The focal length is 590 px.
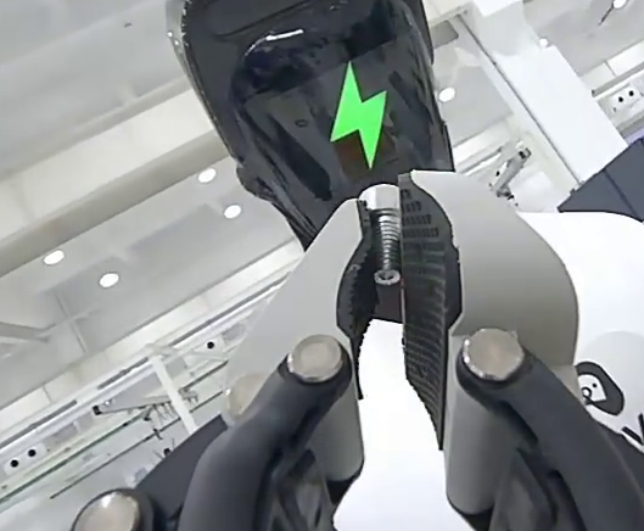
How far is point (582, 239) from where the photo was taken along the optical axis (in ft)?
1.203

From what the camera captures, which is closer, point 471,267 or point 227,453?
point 227,453

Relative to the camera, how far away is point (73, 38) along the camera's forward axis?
4.370 metres

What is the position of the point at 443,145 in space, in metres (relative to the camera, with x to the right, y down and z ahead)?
(0.080, -0.084, 0.403)

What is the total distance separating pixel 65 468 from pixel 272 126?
684.7cm

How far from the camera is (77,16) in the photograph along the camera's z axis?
4.301 m

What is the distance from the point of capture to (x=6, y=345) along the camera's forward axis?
260.67 inches

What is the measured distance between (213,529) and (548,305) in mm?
59

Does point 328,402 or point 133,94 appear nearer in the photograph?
point 328,402

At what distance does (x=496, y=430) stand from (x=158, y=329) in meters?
6.961

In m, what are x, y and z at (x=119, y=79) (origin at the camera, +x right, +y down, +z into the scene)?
(-1.639, -1.488, 4.917)

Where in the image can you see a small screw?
[381,240]

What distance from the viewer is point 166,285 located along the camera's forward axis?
6701 mm

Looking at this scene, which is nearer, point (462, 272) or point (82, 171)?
point (462, 272)

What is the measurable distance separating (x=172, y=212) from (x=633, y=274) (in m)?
5.819

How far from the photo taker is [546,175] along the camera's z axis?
5.076 m

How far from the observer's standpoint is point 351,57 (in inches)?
13.92

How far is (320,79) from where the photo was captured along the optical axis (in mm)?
355
